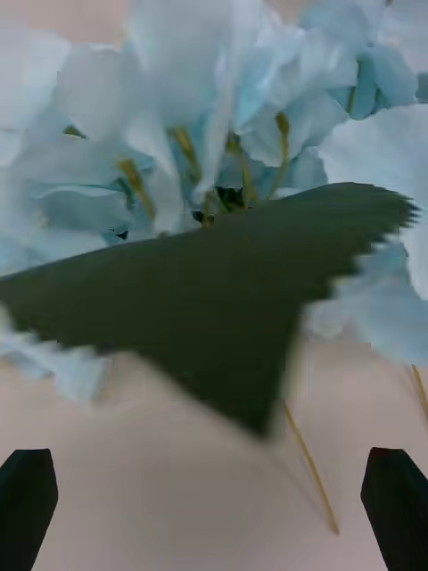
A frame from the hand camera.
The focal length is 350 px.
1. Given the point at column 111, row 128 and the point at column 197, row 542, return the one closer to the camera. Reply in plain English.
Of the point at column 111, row 128 and the point at column 197, row 542, the camera is closer to the point at column 111, row 128.
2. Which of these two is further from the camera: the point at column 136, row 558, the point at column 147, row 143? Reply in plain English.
Comparing the point at column 147, row 143 and the point at column 136, row 558, the more distant object is the point at column 136, row 558.
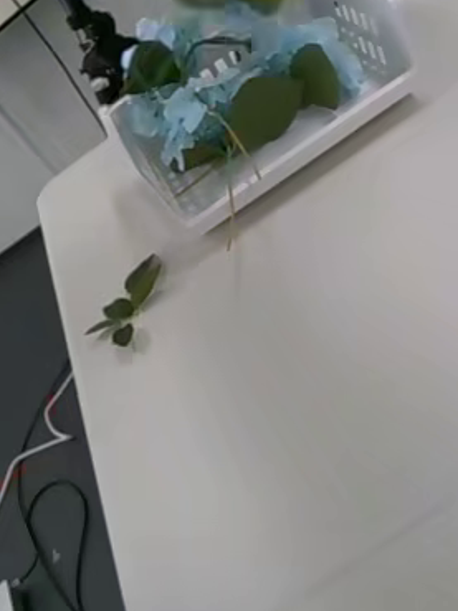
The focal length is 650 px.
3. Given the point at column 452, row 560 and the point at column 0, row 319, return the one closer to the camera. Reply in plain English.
Of the point at column 452, row 560 and the point at column 0, row 319, the camera is closer to the point at column 452, row 560.
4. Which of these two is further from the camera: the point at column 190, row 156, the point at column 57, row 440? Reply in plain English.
Comparing the point at column 57, row 440 and the point at column 190, row 156, the more distant object is the point at column 57, row 440.
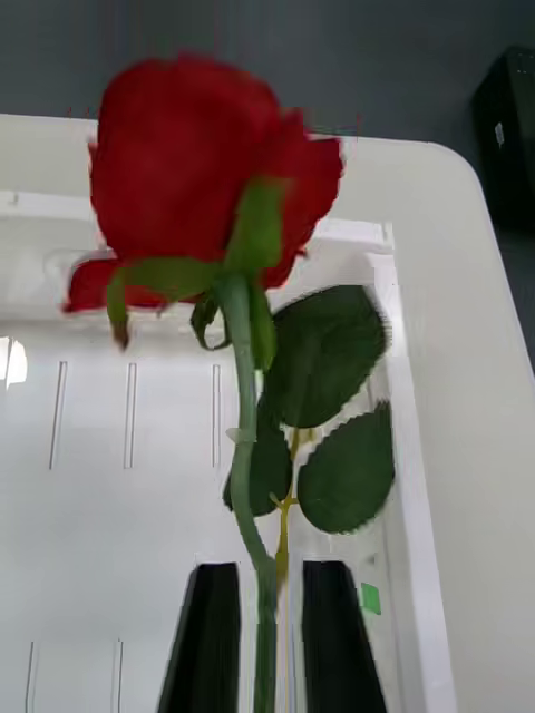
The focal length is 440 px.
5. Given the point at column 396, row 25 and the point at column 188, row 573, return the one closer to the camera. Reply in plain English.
Of the point at column 396, row 25 and the point at column 188, row 573, the camera is closer to the point at column 188, row 573.
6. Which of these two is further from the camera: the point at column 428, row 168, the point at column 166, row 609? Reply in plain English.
Comparing the point at column 166, row 609 and the point at column 428, row 168, the more distant object is the point at column 428, row 168.
